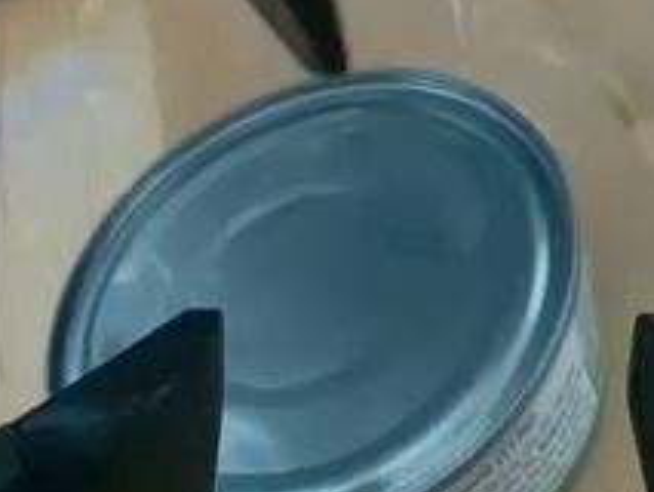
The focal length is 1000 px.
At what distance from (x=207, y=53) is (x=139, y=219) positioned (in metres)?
0.079

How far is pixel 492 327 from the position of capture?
14.4 centimetres

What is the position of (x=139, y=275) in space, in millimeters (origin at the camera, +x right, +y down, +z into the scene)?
(-32, 5, 170)

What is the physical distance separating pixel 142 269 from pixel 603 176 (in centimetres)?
8.3

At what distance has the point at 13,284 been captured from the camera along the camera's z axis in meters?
0.218

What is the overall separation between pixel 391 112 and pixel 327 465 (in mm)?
66

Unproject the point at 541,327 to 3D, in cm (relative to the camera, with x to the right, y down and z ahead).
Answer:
(3.0, 1.1, 14.1)

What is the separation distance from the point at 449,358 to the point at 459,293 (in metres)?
0.011

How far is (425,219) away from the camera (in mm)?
161

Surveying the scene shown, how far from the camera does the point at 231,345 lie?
15.8 cm

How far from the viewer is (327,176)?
172 mm

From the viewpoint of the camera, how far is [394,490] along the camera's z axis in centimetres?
13.3

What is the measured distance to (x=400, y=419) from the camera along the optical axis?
0.140 m

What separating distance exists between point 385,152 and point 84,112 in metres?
0.105

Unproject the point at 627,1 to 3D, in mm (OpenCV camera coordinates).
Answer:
(61, -50, 200)

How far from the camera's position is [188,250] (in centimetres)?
17.0

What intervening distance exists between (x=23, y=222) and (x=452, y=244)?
11.6cm

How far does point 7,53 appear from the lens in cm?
27.7
